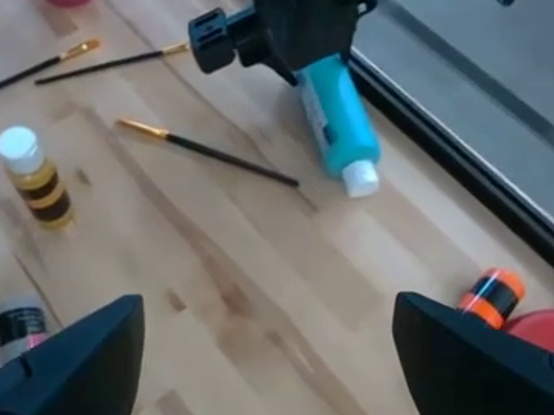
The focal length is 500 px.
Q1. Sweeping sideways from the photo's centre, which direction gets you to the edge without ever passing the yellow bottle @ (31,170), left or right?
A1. Right

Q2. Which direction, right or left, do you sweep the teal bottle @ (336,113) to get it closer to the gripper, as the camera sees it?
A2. Left

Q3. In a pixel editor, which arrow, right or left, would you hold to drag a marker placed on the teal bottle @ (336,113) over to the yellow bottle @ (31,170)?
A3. Left

